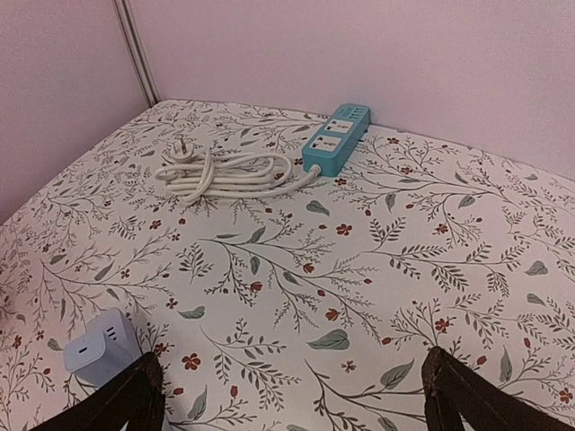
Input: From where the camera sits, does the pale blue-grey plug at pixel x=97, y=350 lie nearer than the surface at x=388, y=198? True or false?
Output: True
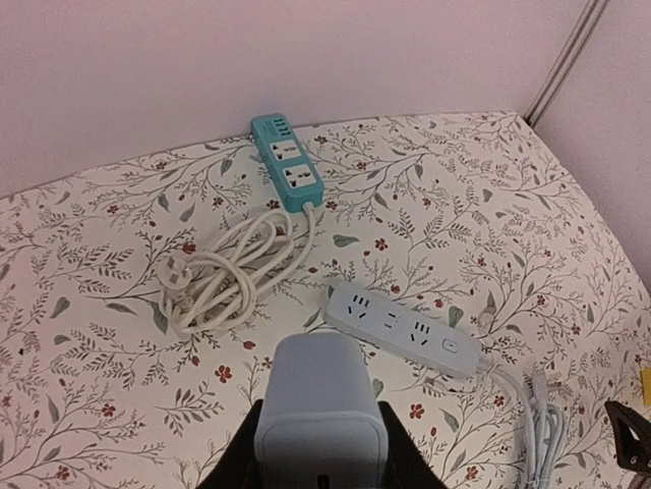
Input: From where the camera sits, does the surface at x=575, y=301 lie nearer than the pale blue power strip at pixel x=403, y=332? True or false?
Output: False
